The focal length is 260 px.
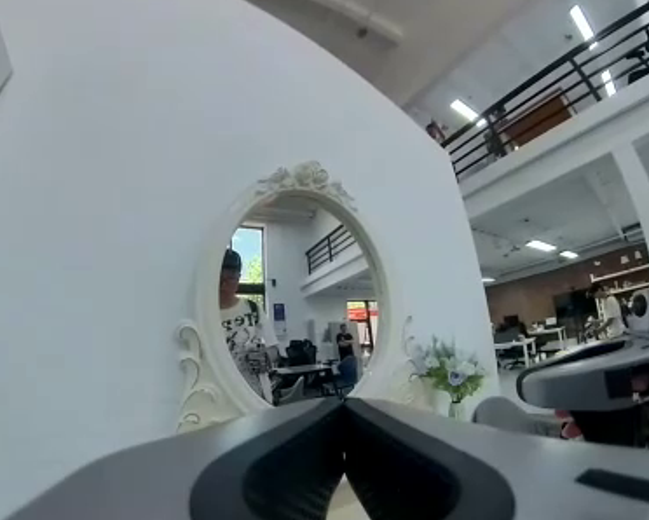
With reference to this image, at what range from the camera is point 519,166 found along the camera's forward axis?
7.920 feet

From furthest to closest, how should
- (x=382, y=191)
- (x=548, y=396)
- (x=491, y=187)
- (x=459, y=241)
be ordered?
(x=491, y=187)
(x=459, y=241)
(x=382, y=191)
(x=548, y=396)

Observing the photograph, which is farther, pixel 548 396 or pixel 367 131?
pixel 367 131

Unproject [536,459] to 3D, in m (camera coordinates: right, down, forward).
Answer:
(0.050, 0.048, 0.042)

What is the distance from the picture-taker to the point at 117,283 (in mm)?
468

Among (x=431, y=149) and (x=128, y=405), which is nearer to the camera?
(x=128, y=405)

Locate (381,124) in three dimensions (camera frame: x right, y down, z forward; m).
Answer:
(0.240, -0.591, 1.060)

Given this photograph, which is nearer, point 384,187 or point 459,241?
point 384,187

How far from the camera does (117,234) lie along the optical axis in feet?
1.613

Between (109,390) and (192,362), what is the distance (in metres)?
0.183

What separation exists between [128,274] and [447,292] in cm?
97.5

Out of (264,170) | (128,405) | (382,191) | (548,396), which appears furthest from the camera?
(382,191)

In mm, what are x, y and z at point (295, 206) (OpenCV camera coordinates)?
(-82, -150, 736)

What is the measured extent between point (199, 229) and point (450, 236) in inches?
37.48

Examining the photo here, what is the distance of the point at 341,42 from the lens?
3.851 m

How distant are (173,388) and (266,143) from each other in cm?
66.2

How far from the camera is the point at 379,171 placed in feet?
3.068

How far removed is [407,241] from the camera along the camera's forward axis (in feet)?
2.903

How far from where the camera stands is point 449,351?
692 mm

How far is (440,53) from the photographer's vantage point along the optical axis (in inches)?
144.49

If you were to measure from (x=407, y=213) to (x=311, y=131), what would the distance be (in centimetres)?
44.6

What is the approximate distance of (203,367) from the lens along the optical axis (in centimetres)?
47.8

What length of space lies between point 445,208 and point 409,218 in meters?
0.301
